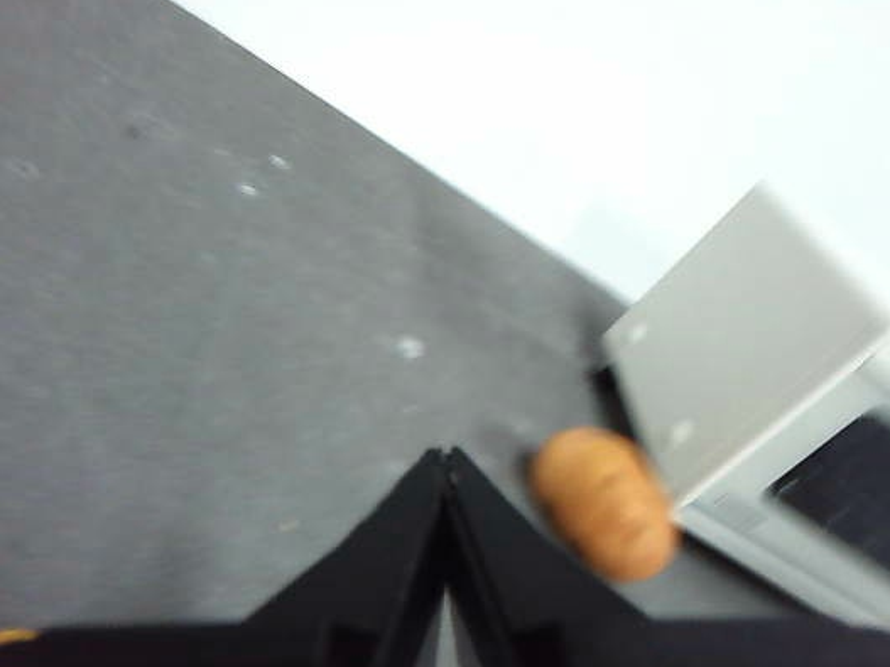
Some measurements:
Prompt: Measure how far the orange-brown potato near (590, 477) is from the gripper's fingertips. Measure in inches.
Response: 12.3 inches.

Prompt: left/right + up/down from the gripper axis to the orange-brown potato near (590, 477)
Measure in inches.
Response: Right: 3.1 inches; down: 6.2 inches.

